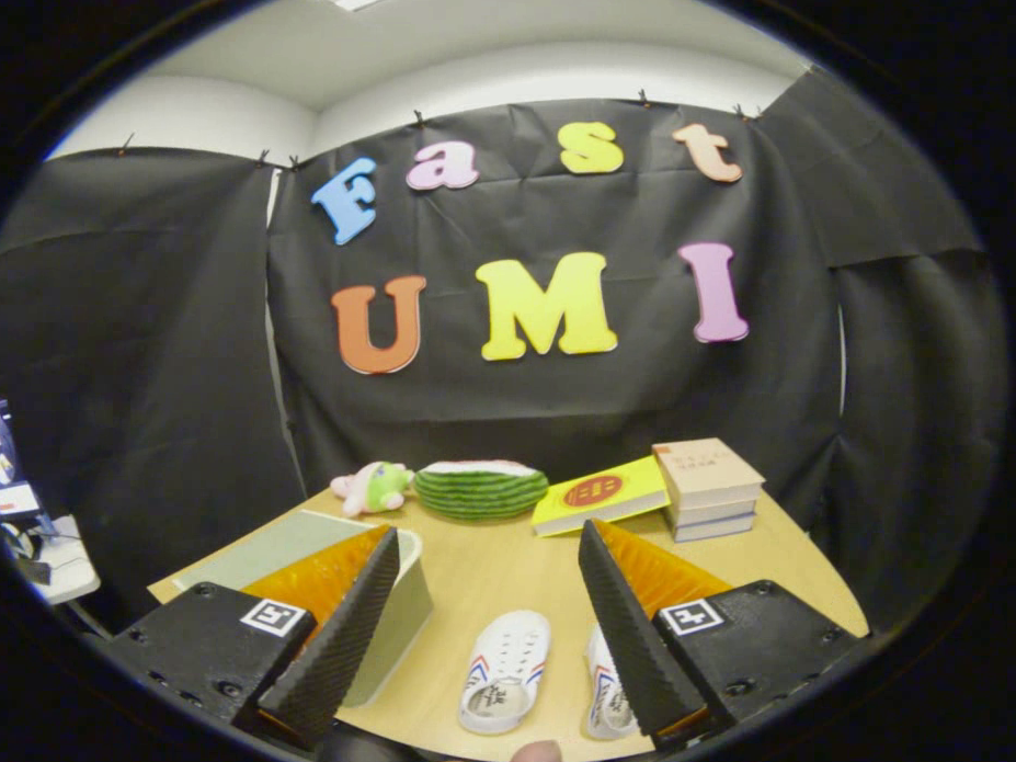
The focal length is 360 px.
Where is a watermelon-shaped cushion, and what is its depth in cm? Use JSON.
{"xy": [481, 490], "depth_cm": 71.5}
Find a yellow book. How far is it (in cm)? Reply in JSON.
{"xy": [600, 496], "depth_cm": 66.3}
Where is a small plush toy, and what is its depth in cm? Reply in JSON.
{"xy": [373, 488], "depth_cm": 79.4}
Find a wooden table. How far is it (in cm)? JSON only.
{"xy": [503, 569], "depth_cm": 55.9}
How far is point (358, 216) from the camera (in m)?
1.042
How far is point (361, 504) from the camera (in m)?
0.779
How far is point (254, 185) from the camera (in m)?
0.972
